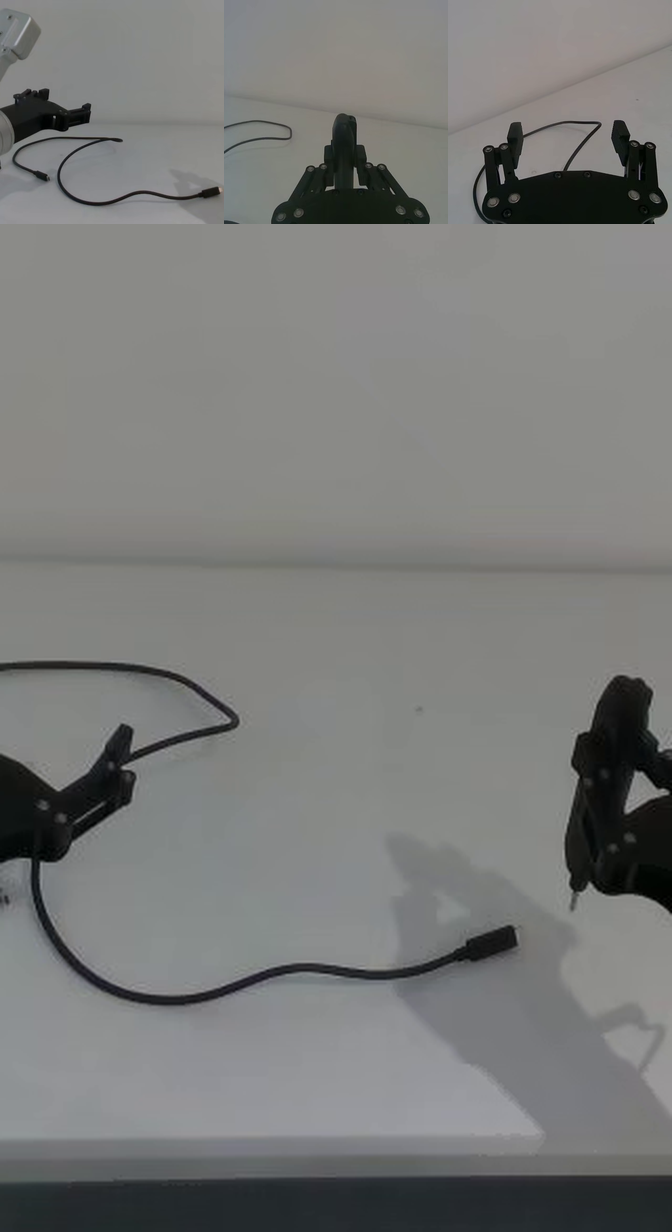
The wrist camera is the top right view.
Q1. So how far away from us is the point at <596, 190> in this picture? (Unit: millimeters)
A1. 111 mm

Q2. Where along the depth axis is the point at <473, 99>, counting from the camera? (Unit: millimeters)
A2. 472 mm

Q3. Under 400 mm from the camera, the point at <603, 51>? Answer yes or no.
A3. no

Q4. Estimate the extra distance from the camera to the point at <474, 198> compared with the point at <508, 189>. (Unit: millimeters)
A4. 242 mm

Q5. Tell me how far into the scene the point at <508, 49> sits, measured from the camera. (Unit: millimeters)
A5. 472 mm

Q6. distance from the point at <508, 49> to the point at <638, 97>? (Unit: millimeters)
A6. 345 mm

